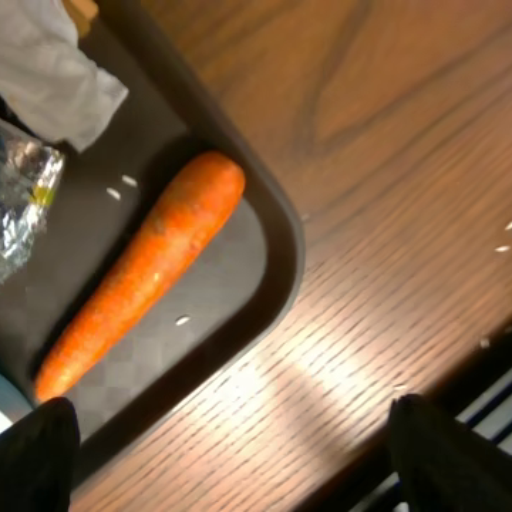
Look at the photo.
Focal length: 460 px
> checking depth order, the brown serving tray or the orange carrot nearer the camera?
orange carrot
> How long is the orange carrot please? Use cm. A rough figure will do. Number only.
14
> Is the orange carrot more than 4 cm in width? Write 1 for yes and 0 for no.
0
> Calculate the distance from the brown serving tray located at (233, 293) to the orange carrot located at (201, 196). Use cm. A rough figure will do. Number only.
6
